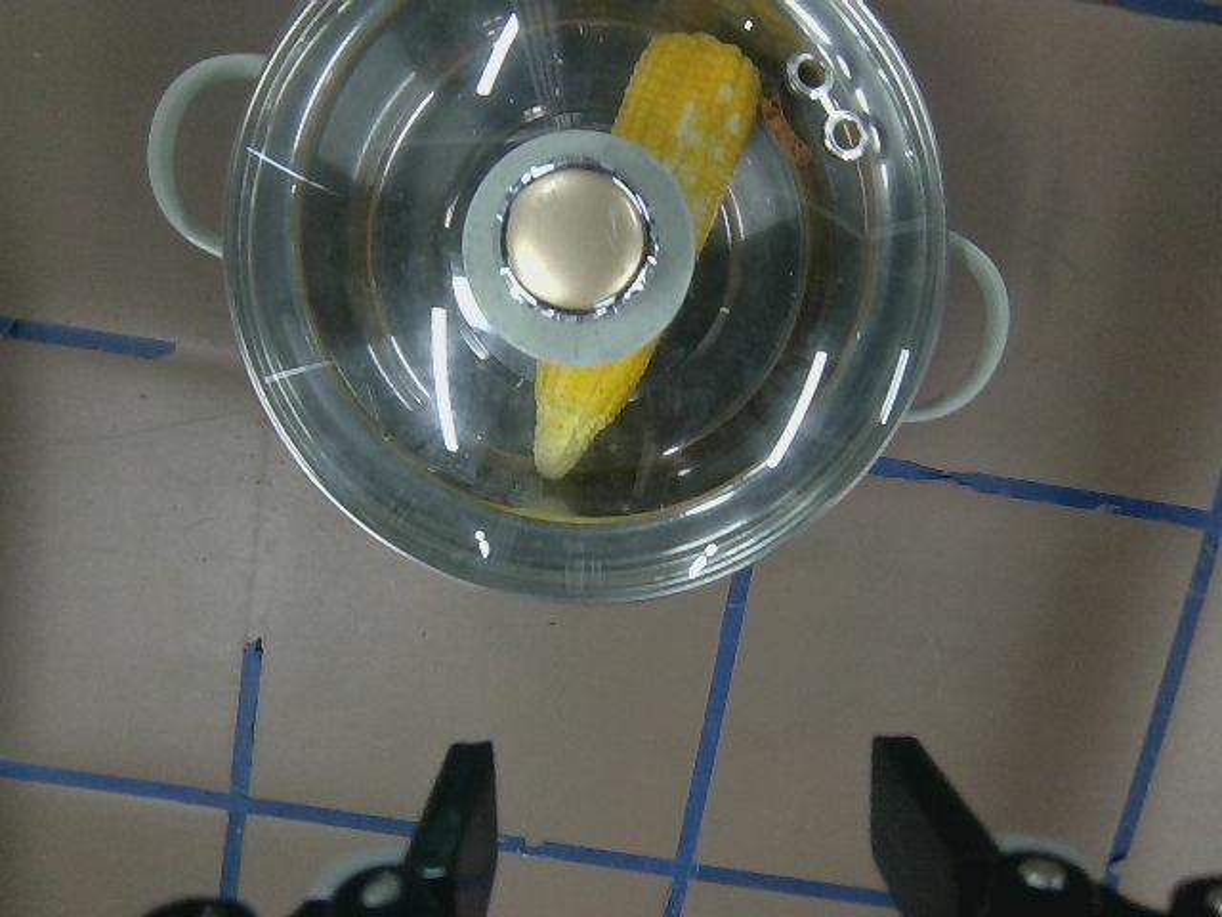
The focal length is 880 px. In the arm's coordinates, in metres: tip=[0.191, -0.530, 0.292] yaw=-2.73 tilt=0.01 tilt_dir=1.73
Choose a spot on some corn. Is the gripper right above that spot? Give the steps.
Corn: at (690, 106)
Spot straight below the gripper: (651, 573)
Error right in the picture ≈ 0.018 m
Error up in the picture ≈ 0.171 m
Picture right, in the arm's axes = (cos(yaw), sin(yaw)) = (cos(-2.73), sin(-2.73)) = (-0.916, -0.400)
Picture up, in the arm's axes = (-sin(yaw), cos(yaw)) = (0.400, -0.916)
Move = error right × picture right + error up × picture up = 0.018 × (-0.916, -0.400) + 0.171 × (0.400, -0.916) = (0.052, -0.164) m
Goal = tip + move = (0.191, -0.530) + (0.052, -0.164) = (0.243, -0.694) m
Distance to move = √(0.052² + (-0.164)²) = 0.172 m
Lined up (within 0.02 m)? 0.172 ≥ 0.02, so no
